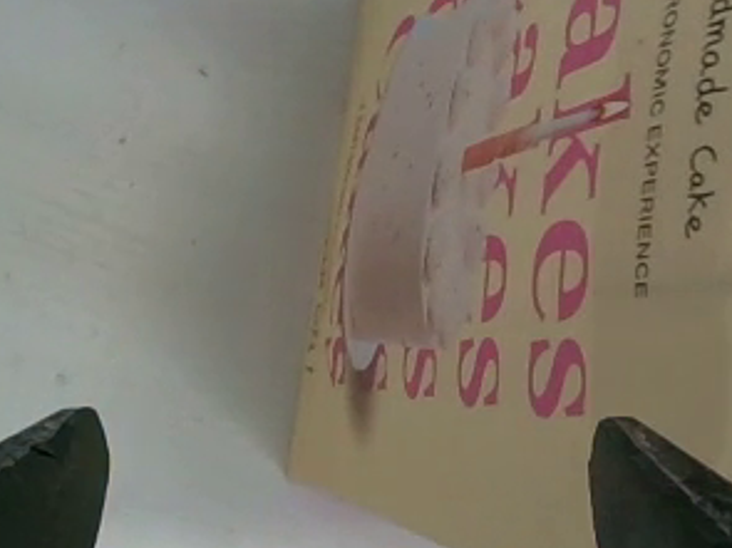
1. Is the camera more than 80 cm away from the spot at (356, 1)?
nope
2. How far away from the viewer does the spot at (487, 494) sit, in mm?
237
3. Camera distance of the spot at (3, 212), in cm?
36
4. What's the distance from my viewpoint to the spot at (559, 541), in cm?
21
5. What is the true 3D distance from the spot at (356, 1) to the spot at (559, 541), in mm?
277
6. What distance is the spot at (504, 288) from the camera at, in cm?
24
